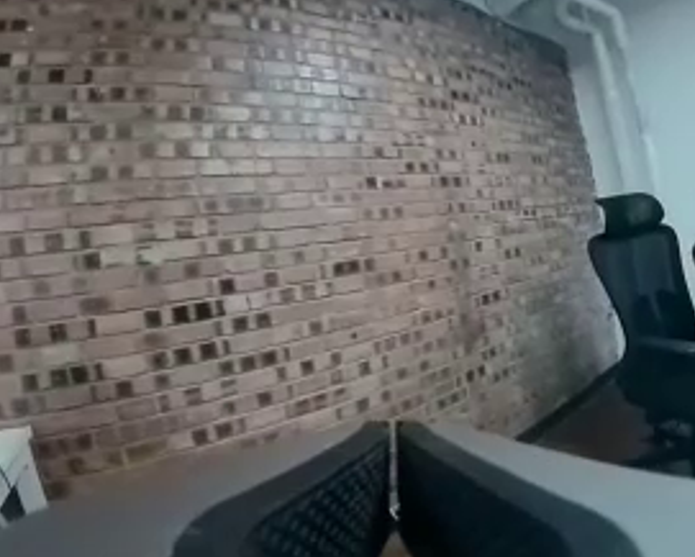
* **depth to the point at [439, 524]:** 0.09 m
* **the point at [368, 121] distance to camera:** 1.41 m
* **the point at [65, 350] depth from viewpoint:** 0.95 m
